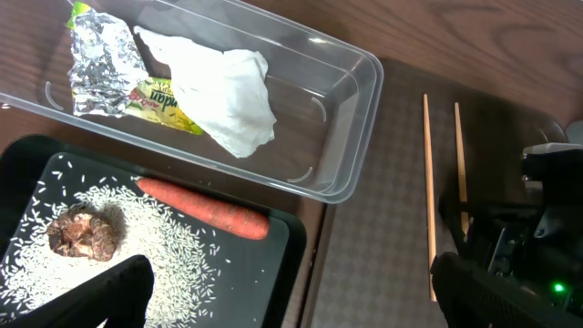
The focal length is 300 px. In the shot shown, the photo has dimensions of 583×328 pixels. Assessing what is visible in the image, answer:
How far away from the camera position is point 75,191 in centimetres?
28.4

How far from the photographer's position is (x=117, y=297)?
0.252 feet

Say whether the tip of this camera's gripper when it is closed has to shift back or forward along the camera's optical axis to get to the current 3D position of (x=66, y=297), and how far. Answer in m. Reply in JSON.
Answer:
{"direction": "back", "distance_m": 0.030}

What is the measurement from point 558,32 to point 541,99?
0.354 feet

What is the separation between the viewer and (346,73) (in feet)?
0.93

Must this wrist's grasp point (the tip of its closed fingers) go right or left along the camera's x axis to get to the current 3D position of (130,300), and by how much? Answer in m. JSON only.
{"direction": "left", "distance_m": 0.045}

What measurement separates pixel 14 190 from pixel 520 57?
602 millimetres

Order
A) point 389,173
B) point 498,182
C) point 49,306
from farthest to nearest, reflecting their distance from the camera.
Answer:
point 498,182
point 389,173
point 49,306

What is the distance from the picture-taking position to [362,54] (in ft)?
0.82

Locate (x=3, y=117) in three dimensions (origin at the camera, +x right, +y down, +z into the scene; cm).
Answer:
(-27.9, -4.5, 28.2)

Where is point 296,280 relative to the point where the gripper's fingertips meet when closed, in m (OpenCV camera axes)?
(0.004, 0.088, 0.214)

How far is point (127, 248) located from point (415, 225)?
12.14 inches

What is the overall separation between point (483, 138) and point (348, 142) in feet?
0.72

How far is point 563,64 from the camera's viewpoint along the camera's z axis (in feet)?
1.34

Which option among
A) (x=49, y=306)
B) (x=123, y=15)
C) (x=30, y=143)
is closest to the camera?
(x=49, y=306)

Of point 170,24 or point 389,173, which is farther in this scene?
point 389,173

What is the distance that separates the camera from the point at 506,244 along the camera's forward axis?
9.56 inches

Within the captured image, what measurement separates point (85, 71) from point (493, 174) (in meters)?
0.47

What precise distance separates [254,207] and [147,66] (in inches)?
7.10

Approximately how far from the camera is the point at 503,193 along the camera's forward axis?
36.6 cm

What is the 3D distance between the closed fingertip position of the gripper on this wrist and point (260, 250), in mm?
221

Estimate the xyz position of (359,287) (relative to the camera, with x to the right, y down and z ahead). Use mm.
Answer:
(72, 134, 322)

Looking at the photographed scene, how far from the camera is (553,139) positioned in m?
0.39

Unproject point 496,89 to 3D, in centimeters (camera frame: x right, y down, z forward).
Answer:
(26.7, -9.8, 38.5)

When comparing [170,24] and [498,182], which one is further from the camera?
[498,182]

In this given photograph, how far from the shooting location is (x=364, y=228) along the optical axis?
0.33 m
